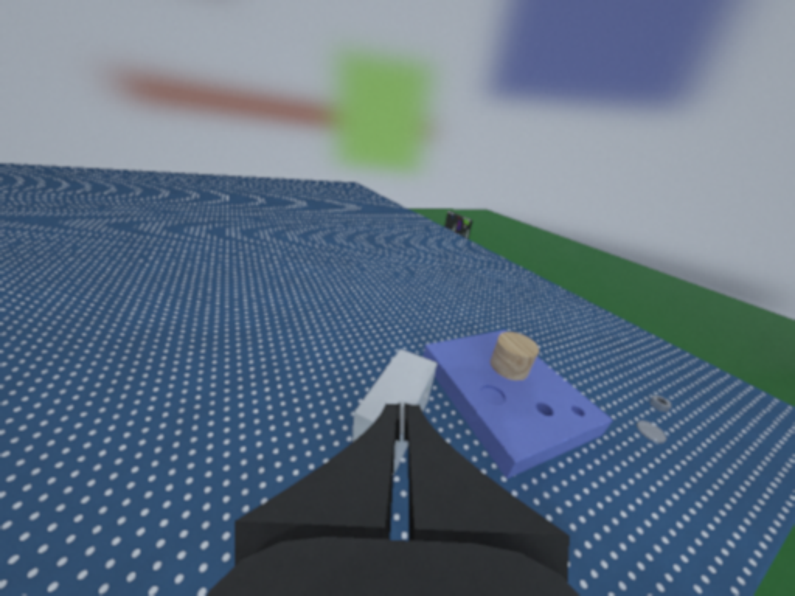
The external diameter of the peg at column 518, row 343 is 0.035m.
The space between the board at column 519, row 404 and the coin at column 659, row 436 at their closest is 0.038m.
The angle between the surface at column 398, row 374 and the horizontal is 0 deg.
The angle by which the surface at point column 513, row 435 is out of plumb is 90 deg.
